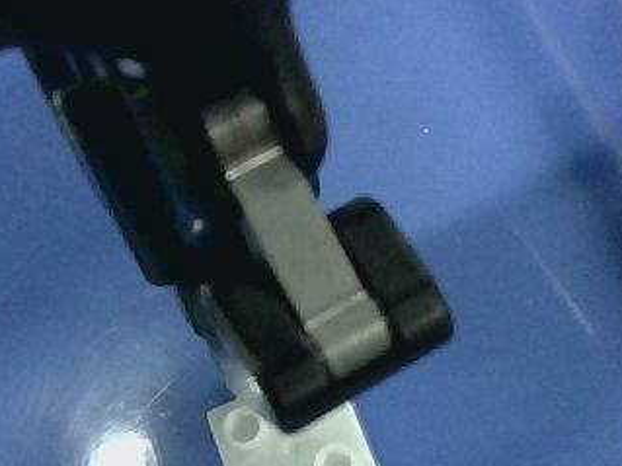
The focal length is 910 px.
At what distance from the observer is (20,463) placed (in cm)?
23.0

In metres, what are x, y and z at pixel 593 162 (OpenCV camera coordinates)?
(0.073, -0.018, 0.233)

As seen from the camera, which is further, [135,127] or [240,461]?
[240,461]

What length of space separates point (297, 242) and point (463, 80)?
0.146 m

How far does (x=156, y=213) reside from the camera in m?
0.125

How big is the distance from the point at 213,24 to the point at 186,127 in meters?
0.015

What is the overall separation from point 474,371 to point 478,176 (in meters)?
0.053

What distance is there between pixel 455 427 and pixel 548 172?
0.071 metres

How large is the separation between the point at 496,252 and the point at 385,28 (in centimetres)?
7.5

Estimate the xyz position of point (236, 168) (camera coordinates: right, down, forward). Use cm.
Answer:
(-0.9, -0.8, 11.5)

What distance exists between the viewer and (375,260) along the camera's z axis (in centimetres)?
12.1

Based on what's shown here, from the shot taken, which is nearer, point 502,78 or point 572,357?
point 572,357

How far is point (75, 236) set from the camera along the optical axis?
0.833ft

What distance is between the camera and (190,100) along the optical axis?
10.9cm

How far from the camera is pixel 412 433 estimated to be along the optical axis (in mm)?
213

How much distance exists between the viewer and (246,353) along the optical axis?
0.379 feet

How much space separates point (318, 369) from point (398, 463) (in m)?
0.104

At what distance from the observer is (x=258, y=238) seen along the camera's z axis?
0.115 meters

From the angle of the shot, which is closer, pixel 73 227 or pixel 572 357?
pixel 572 357

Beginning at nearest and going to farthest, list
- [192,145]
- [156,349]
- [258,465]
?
[192,145] < [258,465] < [156,349]

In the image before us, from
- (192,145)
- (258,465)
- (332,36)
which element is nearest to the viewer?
(192,145)

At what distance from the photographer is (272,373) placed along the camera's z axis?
114 mm

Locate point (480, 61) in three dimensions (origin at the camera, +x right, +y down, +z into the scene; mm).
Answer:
(46, -47, 251)
